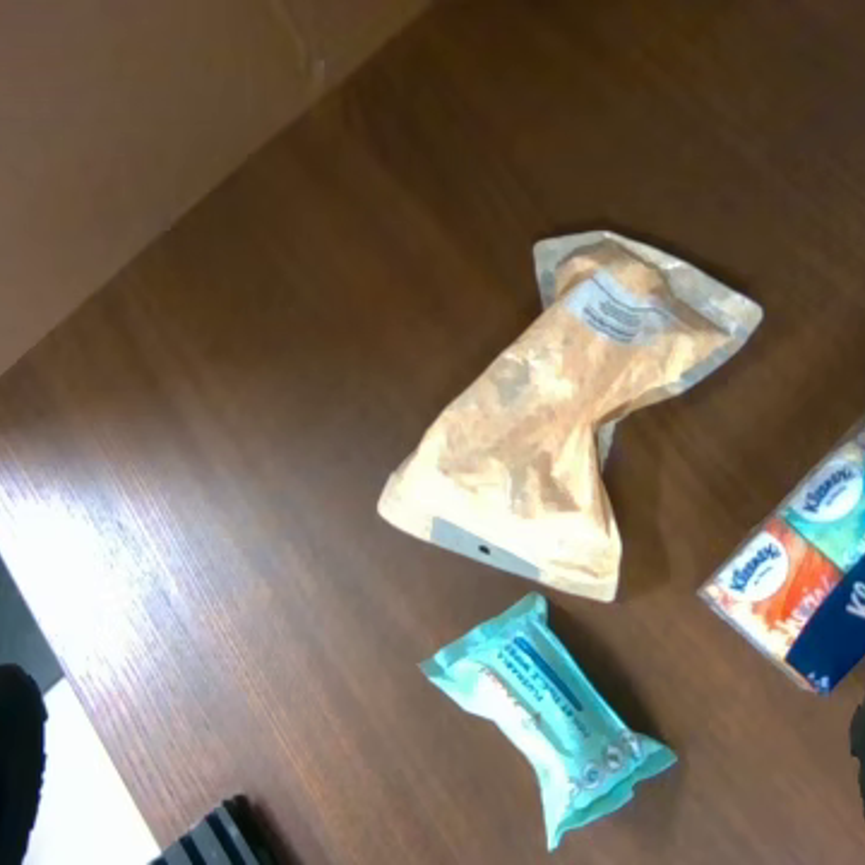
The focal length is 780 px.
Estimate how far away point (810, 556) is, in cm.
37.3
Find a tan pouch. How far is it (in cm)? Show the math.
Pixel: (496, 491)
Endpoints: (488, 563), (652, 251)
Apparent span = √((652 − 488)² + (563 − 251)²) = 352 px
Actual span ≈ 21.4 cm
Depth = focal length × actual span ÷ apparent span = 780 × 21.4 ÷ 352 = 47.4 cm
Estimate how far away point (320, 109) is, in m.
0.570
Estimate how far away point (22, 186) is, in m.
0.473
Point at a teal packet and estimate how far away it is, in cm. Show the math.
Pixel: (508, 671)
Endpoints: (484, 622), (616, 809)
Apparent span = √((616 − 484)² + (809 − 622)²) = 229 px
Actual span ≈ 11.5 cm
Depth = focal length × actual span ÷ apparent span = 780 × 11.5 ÷ 229 = 39.2 cm
